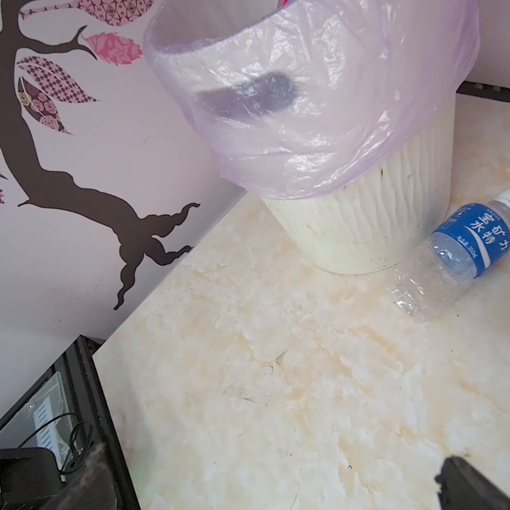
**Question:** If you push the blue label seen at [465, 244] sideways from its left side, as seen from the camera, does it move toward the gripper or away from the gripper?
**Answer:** away from the gripper

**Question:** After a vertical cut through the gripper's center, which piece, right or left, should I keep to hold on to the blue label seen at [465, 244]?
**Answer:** right

